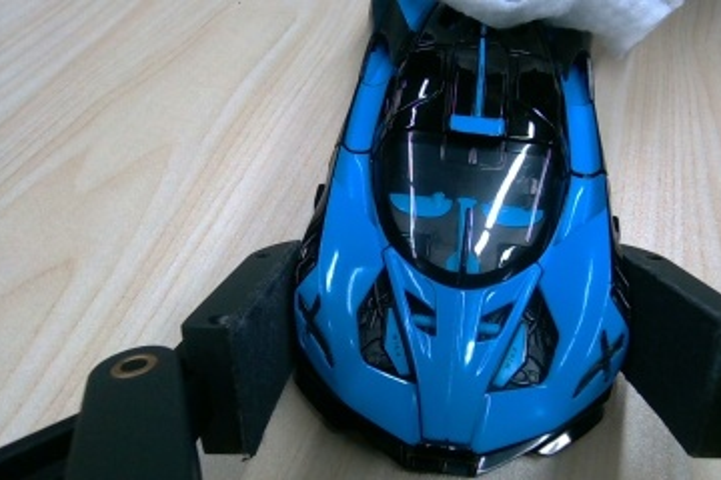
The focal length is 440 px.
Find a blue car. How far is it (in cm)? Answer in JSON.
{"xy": [461, 305], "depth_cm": 7.5}
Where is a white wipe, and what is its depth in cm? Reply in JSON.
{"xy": [619, 21], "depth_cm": 9.6}
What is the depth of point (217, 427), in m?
0.066
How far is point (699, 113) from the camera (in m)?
0.142
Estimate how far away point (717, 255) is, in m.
0.116
